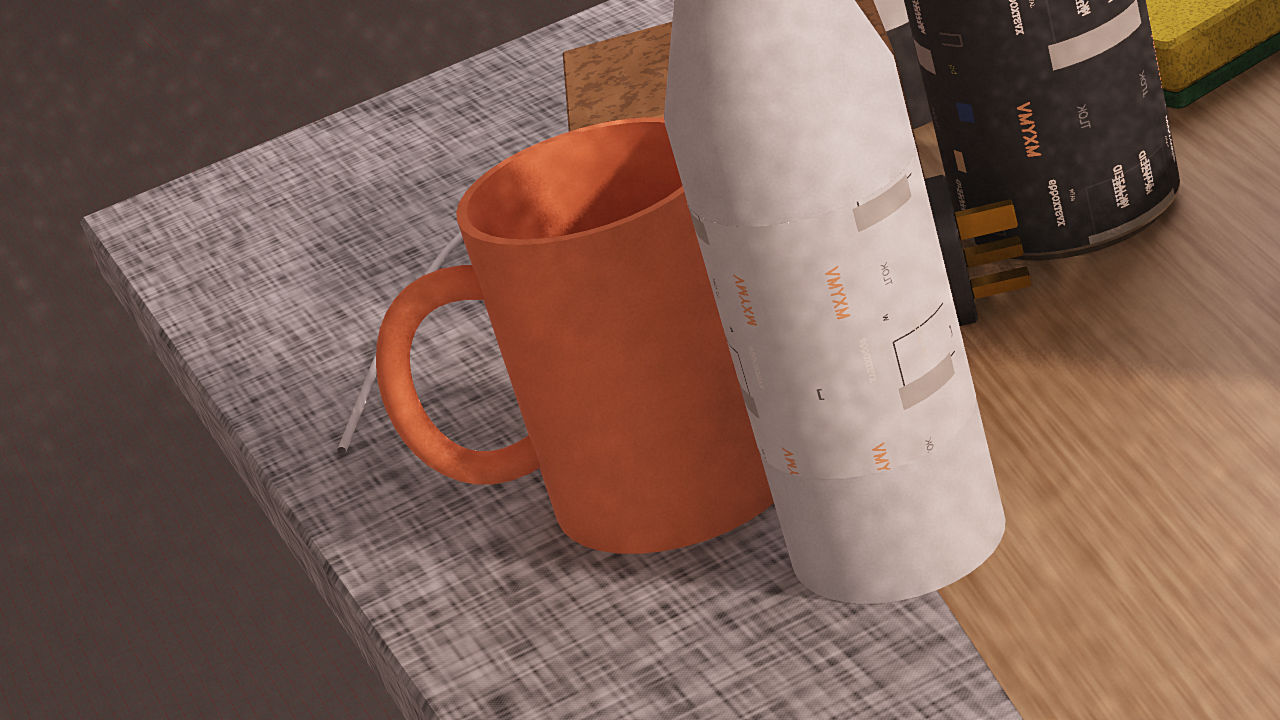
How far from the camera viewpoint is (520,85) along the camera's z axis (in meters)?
1.11

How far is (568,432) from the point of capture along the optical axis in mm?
743

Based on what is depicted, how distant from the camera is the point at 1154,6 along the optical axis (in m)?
0.94

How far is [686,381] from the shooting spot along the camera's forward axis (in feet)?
2.40

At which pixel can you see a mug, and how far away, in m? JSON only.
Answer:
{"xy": [594, 344], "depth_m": 0.723}

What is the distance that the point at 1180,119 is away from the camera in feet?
2.98

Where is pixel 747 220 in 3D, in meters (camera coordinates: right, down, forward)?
(0.027, -0.035, 0.652)

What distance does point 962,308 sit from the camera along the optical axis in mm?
812

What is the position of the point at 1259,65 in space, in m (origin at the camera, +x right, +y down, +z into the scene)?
(0.219, -0.104, 0.931)

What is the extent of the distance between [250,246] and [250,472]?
0.564 ft

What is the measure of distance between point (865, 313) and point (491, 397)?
23.3 centimetres

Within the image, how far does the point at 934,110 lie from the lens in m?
0.84

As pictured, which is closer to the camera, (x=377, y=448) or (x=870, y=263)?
(x=870, y=263)

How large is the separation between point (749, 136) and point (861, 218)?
1.42 inches

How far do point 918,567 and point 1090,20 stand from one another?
203mm

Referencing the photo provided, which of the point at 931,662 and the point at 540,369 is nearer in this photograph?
the point at 931,662

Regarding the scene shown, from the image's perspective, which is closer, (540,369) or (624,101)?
(540,369)

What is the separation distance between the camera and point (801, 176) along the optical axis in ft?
2.11
